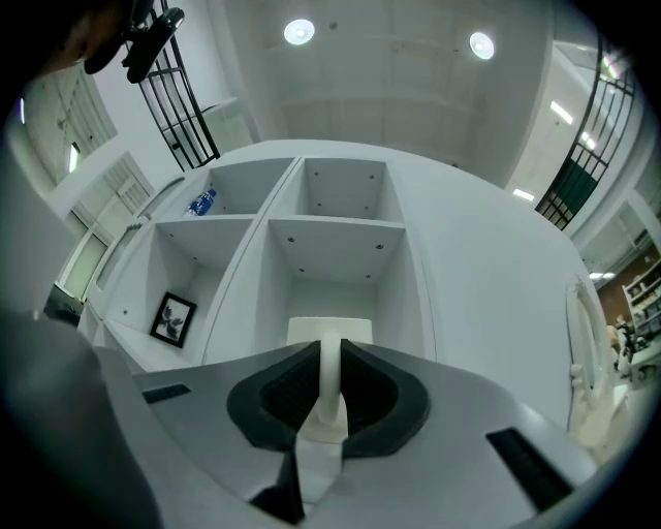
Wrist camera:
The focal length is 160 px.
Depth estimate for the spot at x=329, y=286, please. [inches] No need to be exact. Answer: ~18 inches
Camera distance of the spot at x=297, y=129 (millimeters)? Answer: ~3200 millimeters
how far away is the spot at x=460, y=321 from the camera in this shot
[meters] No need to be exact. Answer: ~0.36 meters
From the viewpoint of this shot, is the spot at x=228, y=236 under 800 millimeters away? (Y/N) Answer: Y
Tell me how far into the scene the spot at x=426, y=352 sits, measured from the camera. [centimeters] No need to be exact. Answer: ~16 centimeters
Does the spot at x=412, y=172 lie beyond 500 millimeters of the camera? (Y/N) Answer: Y
